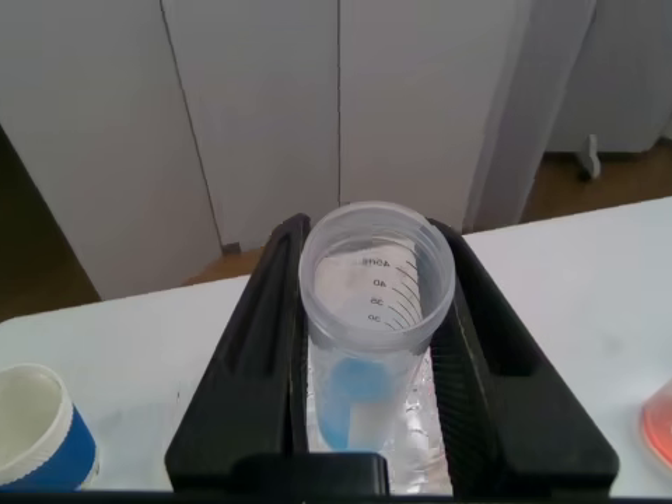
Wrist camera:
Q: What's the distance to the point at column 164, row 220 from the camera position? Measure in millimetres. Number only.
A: 1264
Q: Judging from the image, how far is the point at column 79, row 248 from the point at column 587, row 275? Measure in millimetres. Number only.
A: 1085
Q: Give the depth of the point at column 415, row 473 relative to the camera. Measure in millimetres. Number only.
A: 342
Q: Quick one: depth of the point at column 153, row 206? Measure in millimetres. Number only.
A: 1213
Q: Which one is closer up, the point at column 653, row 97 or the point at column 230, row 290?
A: point at column 230, row 290
